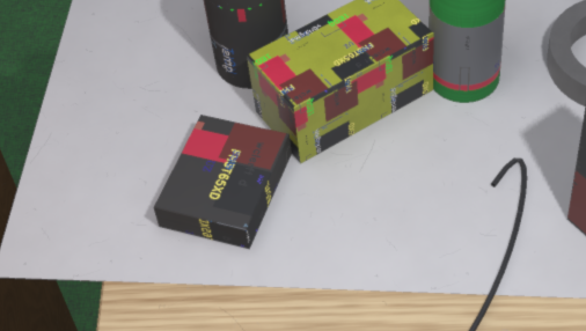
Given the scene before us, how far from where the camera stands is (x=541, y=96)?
0.977 m

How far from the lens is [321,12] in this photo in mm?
1056

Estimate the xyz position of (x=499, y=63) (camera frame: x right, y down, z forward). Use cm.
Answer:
(16.4, -8.1, 96.8)

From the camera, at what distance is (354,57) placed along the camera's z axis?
92.8cm

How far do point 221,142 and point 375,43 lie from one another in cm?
14.0

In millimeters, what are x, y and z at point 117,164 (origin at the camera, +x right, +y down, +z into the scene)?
(-139, 0, 969)

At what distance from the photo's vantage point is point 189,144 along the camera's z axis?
0.942m

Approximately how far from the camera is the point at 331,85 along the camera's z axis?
91.2 centimetres

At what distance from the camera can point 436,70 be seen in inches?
38.12

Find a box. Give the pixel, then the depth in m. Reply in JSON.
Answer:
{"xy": [342, 72], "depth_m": 0.919}

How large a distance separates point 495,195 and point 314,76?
16.2cm

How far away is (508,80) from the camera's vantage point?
991mm

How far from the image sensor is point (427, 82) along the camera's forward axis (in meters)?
0.978
